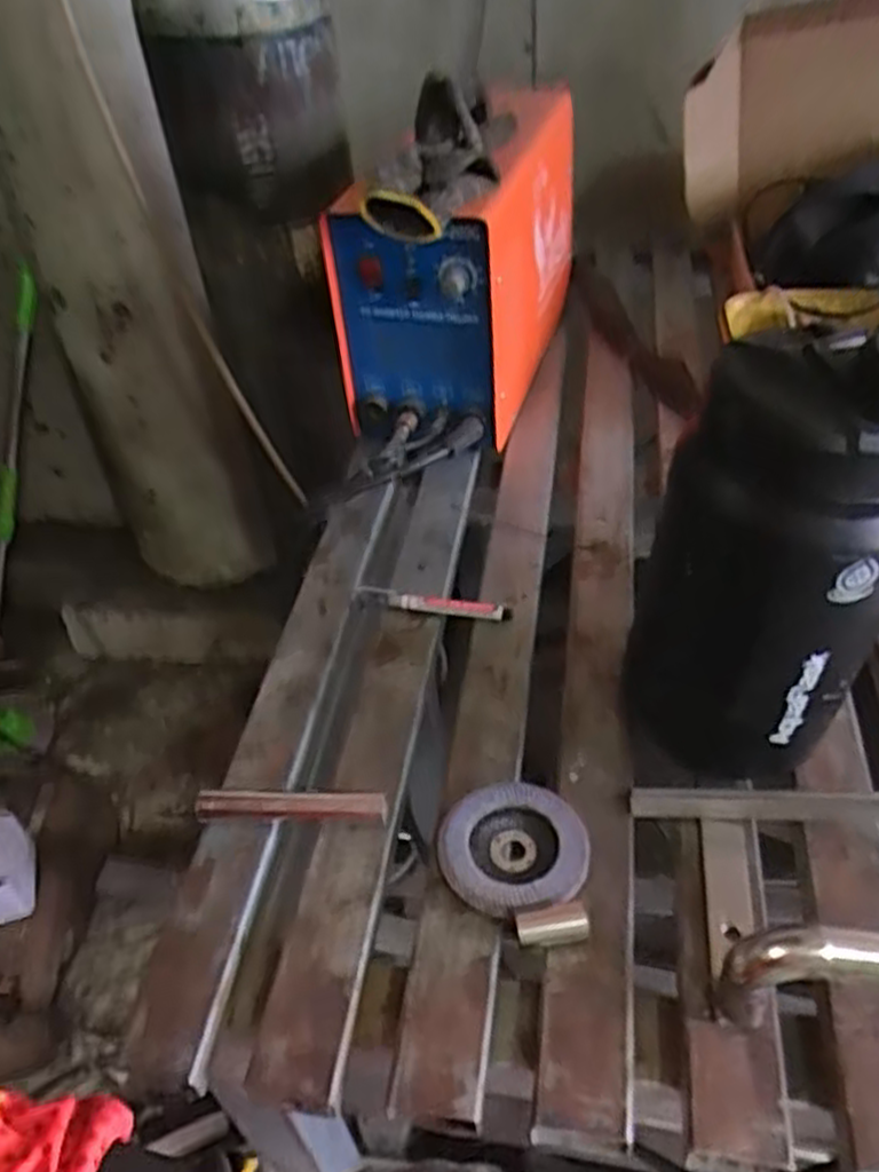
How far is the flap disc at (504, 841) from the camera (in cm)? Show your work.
Endpoints: (436, 850), (591, 850)
Real span ≈ 9.6 cm
Span in pixels = 591 − 436 = 155 px
Focal length ≈ 900 px
Distance = focal length × real span / span in pixels = 900 × 9.6 / 155 = 55.7 cm
